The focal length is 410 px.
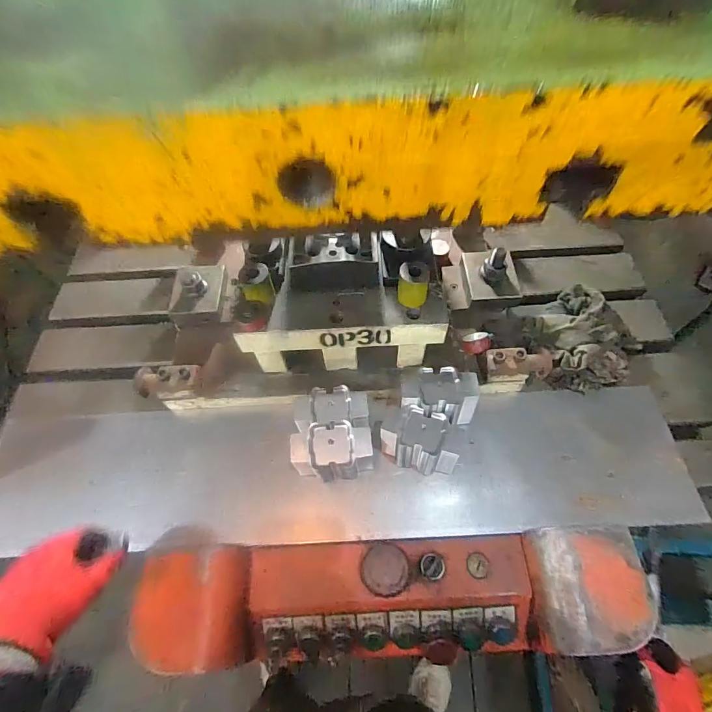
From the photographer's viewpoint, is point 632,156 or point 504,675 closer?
point 632,156

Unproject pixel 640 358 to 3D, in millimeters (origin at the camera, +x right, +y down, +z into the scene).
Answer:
(466, 5, 668)

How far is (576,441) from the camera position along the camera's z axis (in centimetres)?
59.2

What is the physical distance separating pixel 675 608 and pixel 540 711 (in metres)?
0.453

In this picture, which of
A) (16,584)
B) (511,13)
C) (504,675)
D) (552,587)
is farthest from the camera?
(504,675)

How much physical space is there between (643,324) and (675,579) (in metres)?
0.719

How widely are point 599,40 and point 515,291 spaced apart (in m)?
0.474

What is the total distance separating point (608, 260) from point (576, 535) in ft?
1.599

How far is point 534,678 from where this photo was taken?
3.698 ft

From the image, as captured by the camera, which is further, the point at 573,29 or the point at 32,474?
the point at 32,474

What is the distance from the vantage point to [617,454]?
58.3cm

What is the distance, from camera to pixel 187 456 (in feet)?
2.021

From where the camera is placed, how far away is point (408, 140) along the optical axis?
0.202 meters

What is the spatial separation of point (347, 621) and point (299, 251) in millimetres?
475

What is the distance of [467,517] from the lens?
55.5 cm

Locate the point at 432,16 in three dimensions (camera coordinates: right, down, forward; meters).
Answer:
(0.038, -0.171, 0.205)

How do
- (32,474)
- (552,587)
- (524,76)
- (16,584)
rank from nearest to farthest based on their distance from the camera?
(524,76) < (16,584) < (552,587) < (32,474)

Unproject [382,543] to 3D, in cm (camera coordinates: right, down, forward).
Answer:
(3.4, 24.3, 53.1)

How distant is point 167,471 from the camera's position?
61.1 cm

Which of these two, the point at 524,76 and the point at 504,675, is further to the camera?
the point at 504,675

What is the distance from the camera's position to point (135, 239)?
24.7 cm

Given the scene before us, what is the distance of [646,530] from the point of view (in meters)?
0.568

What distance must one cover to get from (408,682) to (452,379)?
0.966 meters
